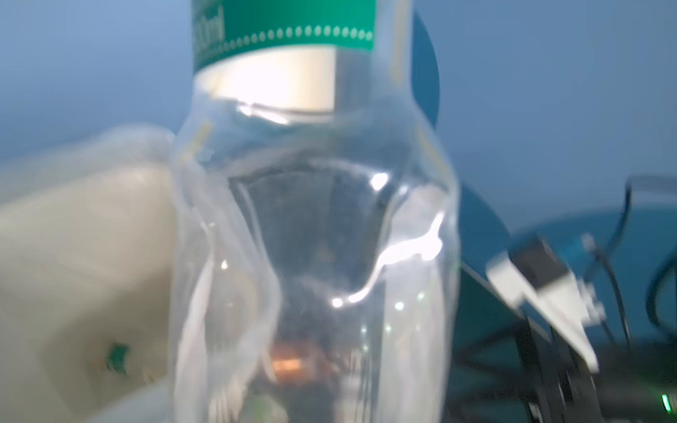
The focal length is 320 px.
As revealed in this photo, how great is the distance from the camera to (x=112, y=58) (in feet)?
1.286

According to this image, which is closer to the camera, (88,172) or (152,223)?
(88,172)

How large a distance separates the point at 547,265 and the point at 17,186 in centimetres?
42.6

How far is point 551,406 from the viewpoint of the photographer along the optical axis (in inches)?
9.31

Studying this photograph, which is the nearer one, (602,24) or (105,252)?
(105,252)

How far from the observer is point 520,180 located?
62.0 centimetres

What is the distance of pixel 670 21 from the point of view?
0.478 m

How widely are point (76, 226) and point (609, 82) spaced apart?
0.675 m

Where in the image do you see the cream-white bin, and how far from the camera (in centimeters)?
(14, 264), 23.9 centimeters

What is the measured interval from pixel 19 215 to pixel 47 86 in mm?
196

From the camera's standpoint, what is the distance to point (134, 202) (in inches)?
11.58

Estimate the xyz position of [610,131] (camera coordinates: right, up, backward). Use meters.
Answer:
(0.377, 0.099, -0.535)

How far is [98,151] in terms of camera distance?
270 millimetres

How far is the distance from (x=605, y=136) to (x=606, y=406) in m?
0.411

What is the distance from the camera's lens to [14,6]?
301mm

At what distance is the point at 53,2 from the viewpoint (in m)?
0.324

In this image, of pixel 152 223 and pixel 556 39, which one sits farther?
pixel 556 39

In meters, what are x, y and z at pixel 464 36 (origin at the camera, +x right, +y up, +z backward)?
(0.193, 0.254, -0.588)
